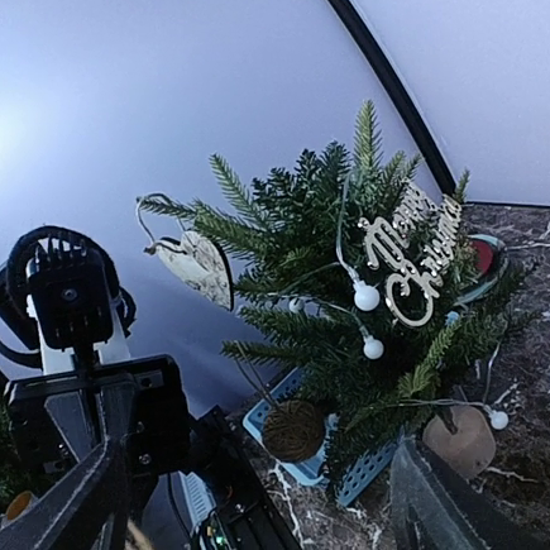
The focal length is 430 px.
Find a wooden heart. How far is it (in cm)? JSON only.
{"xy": [196, 259], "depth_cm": 32.4}
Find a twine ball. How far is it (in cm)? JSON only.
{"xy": [293, 430], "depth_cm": 32.2}
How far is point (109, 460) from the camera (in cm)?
8.1
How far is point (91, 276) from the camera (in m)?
0.18
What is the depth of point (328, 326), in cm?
37.8
